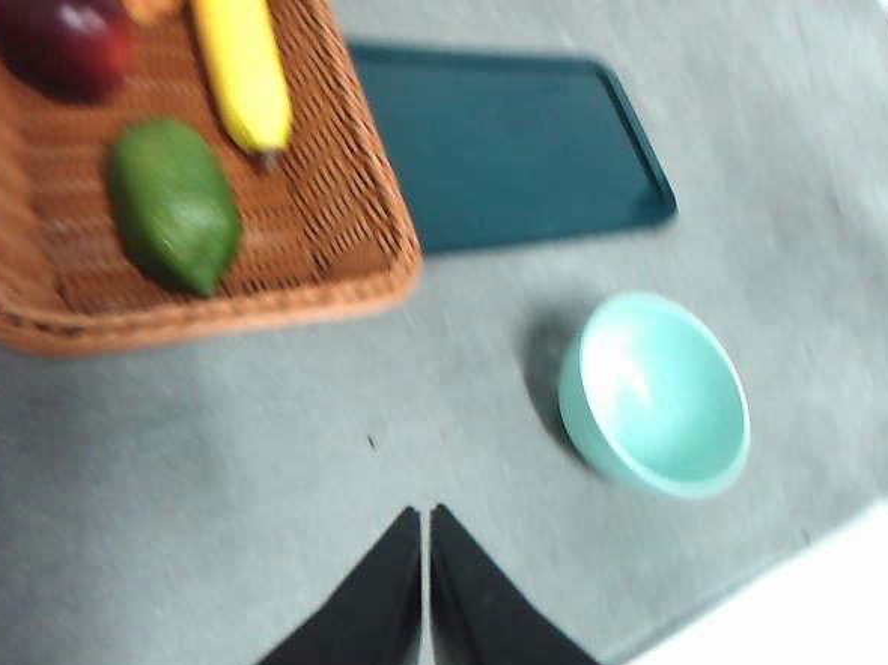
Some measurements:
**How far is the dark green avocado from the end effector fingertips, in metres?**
0.233 m away.

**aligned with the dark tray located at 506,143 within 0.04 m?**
no

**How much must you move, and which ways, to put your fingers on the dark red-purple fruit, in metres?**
About 0.167 m left, 0.100 m up and 0.240 m forward.

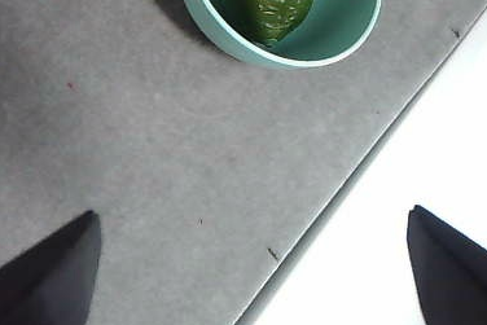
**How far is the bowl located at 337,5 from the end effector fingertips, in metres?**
0.246 m away.

